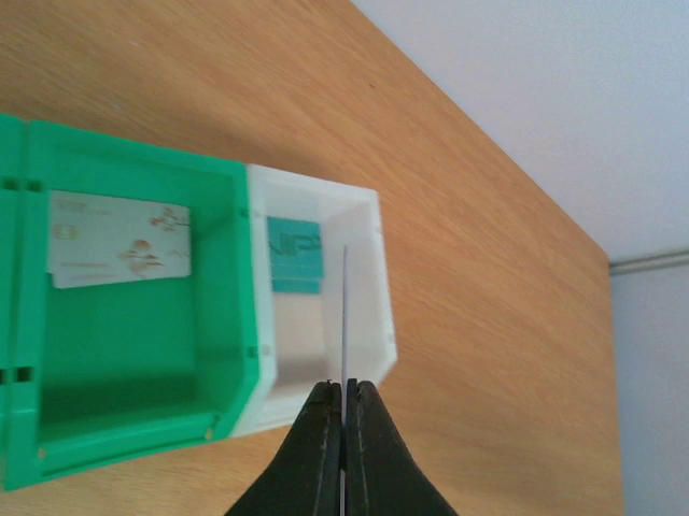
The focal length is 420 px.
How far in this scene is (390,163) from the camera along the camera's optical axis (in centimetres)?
50.0

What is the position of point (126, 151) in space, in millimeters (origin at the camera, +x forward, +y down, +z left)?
(234, -58, 120)

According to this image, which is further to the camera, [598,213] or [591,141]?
[598,213]

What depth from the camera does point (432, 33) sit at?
1.776ft

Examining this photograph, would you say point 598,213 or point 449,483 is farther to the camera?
point 598,213

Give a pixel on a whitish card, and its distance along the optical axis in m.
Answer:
(118, 239), 0.286 m

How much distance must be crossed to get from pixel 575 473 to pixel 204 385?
59.2 cm

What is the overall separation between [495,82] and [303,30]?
0.287 m

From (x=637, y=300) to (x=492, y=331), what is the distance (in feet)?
1.667

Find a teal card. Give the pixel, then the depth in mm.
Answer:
(294,253), 372 mm

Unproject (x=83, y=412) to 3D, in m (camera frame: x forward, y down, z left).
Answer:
(0.258, 0.098, 0.159)

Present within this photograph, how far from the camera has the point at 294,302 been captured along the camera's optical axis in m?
0.372

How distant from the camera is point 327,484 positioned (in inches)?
2.42

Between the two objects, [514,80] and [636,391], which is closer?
[514,80]

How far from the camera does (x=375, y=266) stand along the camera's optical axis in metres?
0.343

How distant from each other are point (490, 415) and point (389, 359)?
10.47 inches

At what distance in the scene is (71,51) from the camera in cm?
30.2

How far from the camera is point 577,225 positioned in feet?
2.698

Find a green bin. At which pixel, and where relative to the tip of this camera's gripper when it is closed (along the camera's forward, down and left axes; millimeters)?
[129,344], offset (187, 27, 143)

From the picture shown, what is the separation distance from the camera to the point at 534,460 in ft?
1.826
